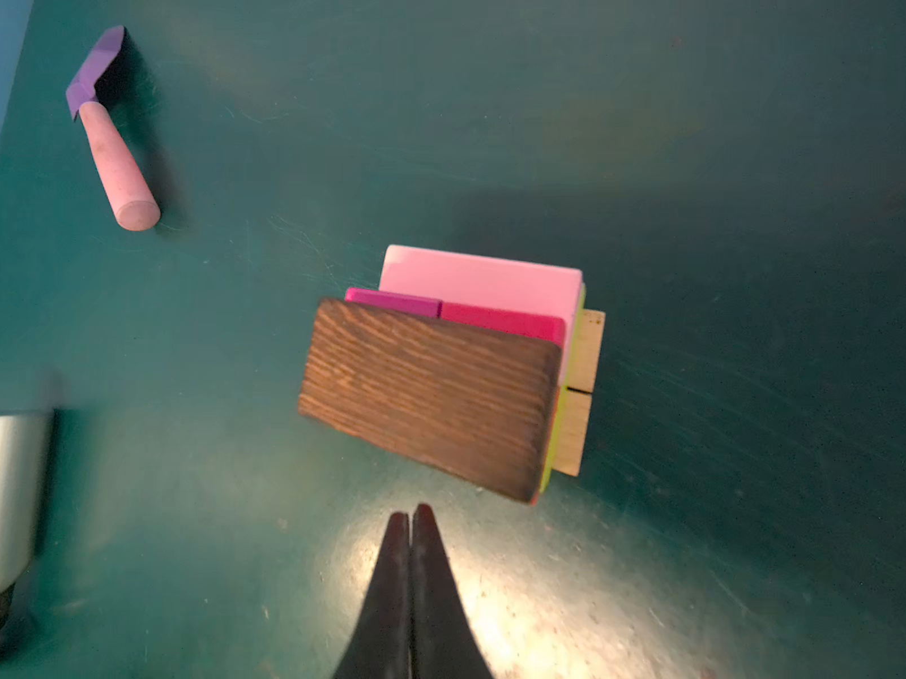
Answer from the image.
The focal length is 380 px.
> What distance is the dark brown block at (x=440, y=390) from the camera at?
I'd say 8.4 centimetres.
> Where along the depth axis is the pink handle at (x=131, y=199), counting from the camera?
It's roughly 24.6 centimetres from the lens.
